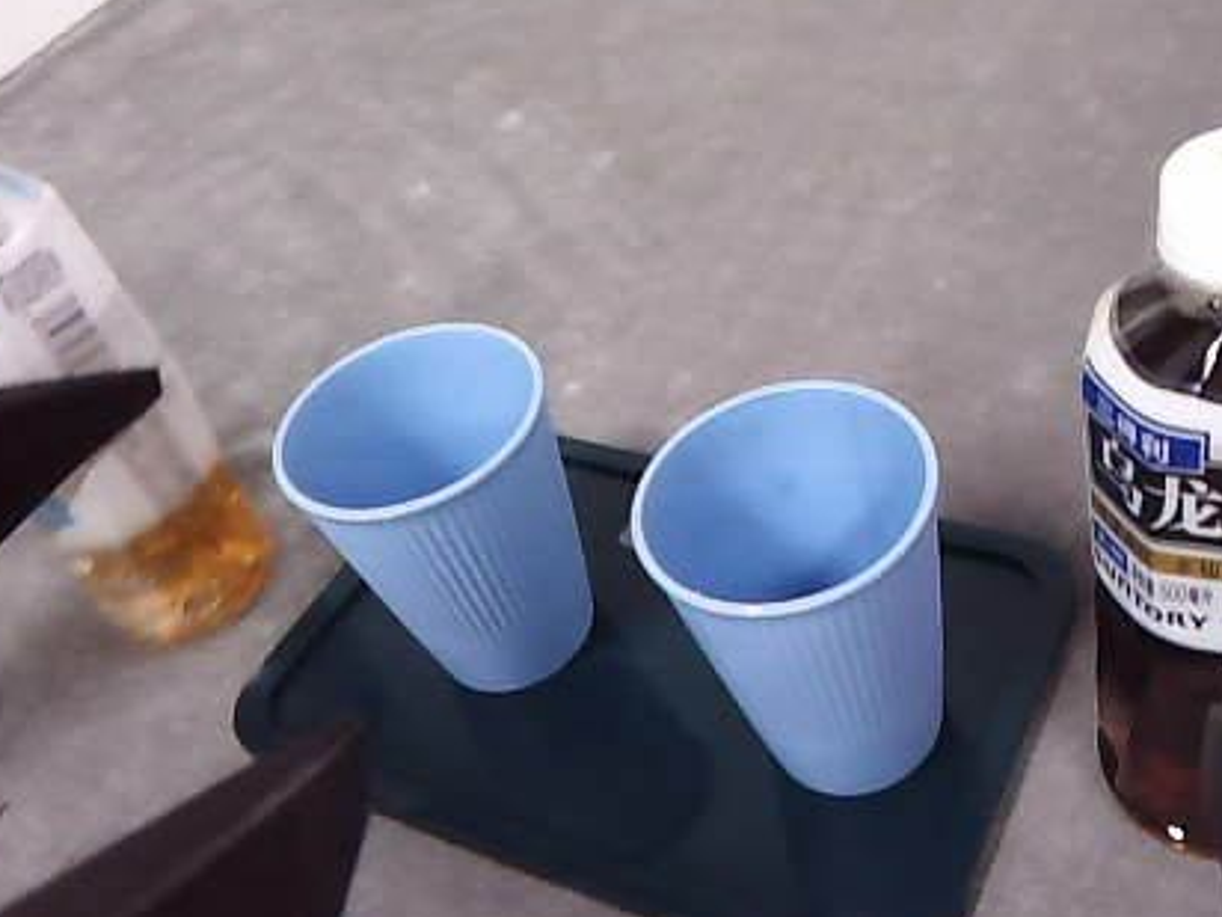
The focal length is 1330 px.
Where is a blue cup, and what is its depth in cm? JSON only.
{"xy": [416, 449], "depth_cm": 44.5}
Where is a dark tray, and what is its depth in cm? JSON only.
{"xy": [615, 779], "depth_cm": 42.3}
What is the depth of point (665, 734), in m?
0.431
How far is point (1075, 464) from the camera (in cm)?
48.3
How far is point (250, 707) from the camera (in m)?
0.468
